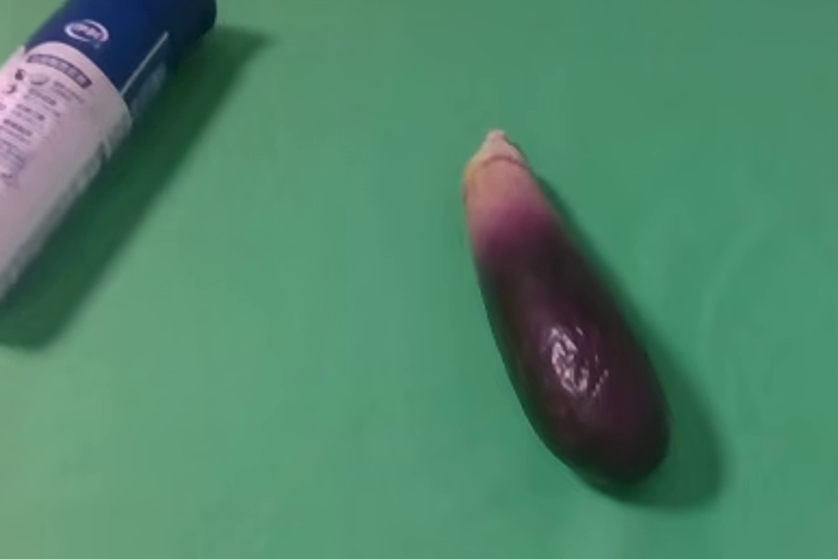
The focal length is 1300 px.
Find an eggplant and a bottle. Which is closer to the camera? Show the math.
Eggplant: pixel (564, 317), depth ≈ 40.1 cm
Bottle: pixel (40, 124), depth ≈ 46.0 cm
Comparison: 40.1 < 46.0
Closer to the camera: eggplant
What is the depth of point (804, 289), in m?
0.455
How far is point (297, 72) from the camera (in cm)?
54.4
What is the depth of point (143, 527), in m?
0.404
